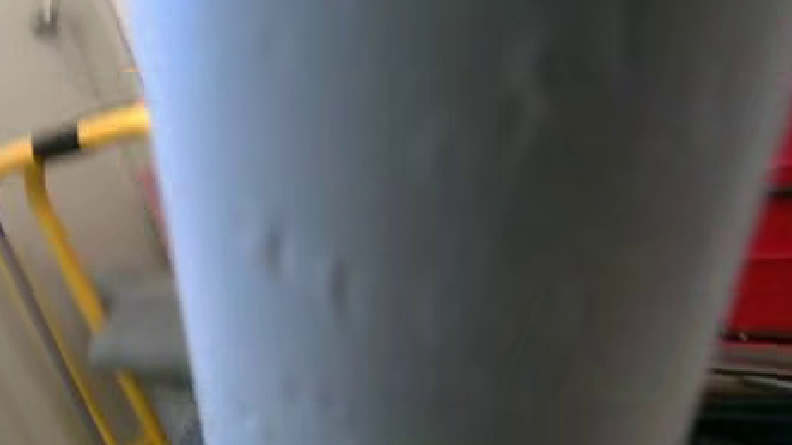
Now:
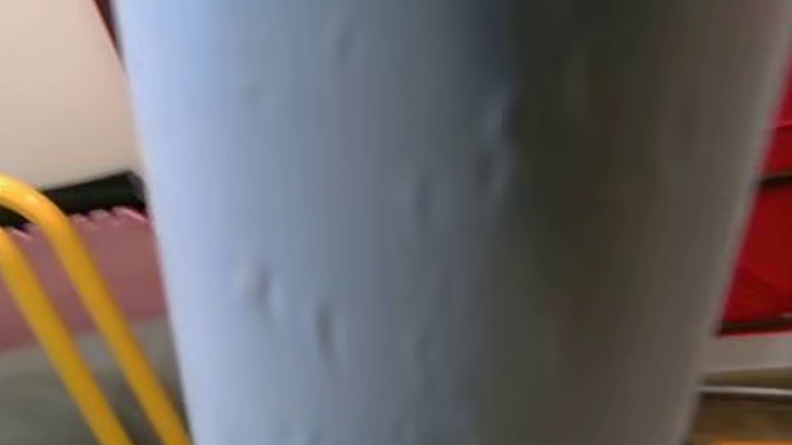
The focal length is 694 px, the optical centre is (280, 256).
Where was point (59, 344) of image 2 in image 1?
hidden
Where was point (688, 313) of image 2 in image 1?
on the gripper
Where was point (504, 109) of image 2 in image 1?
moved
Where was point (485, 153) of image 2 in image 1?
moved
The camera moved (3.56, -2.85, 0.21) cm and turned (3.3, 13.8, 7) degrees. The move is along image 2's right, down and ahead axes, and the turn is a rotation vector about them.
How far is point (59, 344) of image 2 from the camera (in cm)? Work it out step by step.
Match in image 1: hidden, so can't triangulate
Depth by eye ~ 87.8 cm
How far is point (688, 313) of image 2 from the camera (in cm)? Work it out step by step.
Match in image 1: it moves with the camera, so can't triangulate
Depth by eye ~ 4.8 cm
